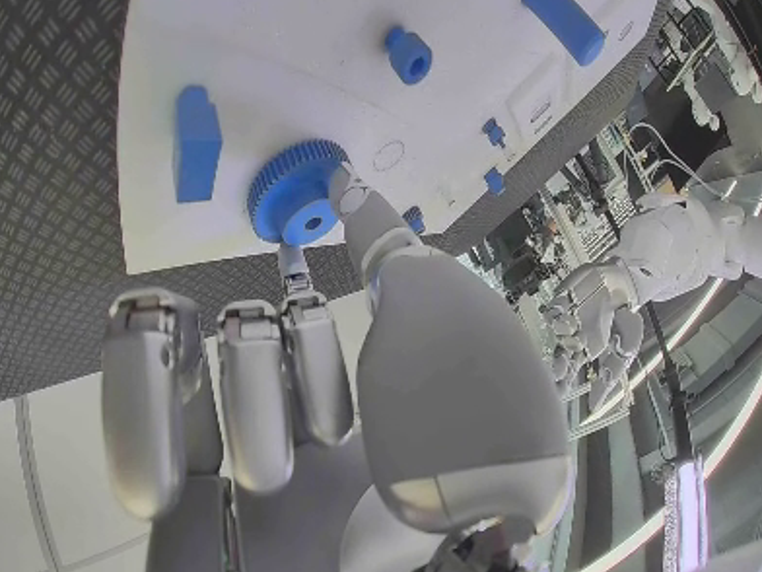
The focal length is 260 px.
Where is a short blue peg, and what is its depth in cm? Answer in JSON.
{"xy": [409, 55], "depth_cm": 7.4}
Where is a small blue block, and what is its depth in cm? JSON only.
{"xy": [197, 141], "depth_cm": 6.0}
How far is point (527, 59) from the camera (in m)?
0.14
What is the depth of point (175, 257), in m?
0.13
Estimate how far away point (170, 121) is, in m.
0.07
